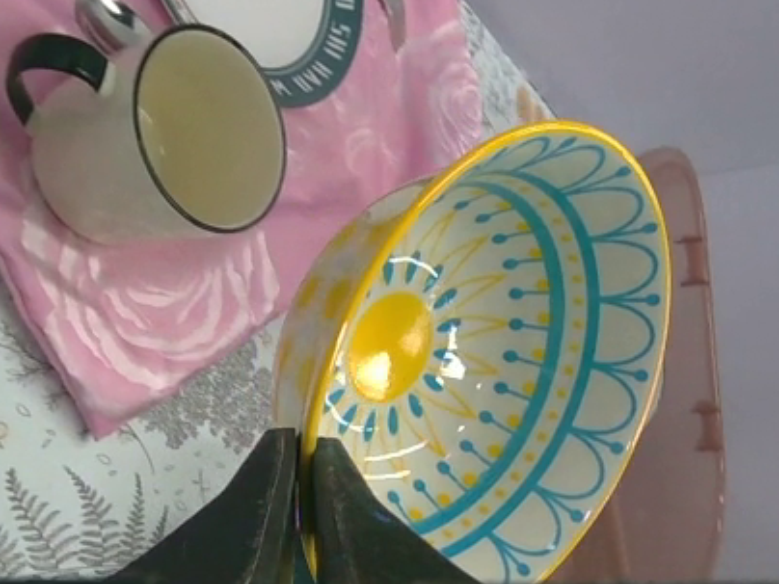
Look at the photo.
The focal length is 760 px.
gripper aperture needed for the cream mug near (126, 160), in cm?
approximately 11.3 centimetres

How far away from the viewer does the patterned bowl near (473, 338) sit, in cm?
approximately 21.6 centimetres

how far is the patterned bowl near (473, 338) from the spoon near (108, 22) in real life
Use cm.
approximately 26.8 centimetres

